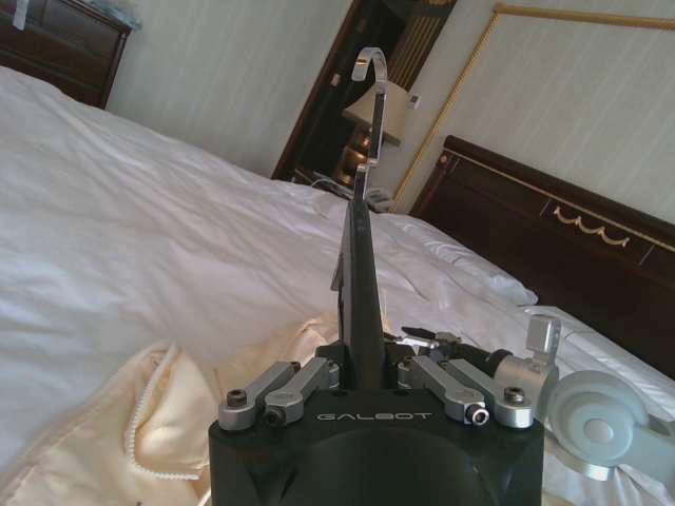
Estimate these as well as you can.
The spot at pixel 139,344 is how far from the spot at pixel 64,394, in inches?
4.3 inches

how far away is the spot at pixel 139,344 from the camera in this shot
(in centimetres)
45.0 centimetres

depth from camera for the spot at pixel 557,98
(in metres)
2.150 metres

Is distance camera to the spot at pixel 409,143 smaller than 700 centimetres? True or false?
true

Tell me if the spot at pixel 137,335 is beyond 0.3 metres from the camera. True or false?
true

